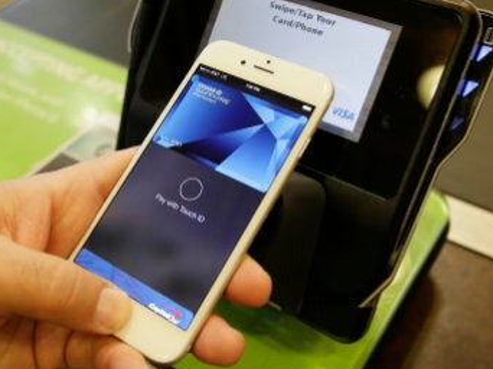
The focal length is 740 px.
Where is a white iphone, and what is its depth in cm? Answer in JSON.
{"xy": [201, 189], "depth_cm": 29.6}
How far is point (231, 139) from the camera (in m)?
0.300
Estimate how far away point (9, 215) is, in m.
0.305
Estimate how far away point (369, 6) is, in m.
0.286
